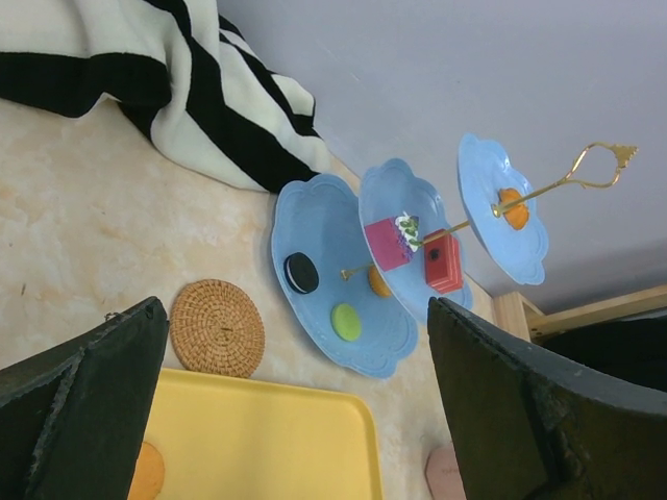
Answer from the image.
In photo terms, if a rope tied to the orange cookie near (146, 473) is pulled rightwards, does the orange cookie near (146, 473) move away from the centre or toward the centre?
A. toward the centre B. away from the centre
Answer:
A. toward the centre
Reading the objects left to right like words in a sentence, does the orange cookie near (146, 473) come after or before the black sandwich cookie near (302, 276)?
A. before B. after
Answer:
A. before
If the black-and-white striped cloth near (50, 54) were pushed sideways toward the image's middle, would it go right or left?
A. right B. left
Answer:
A. right
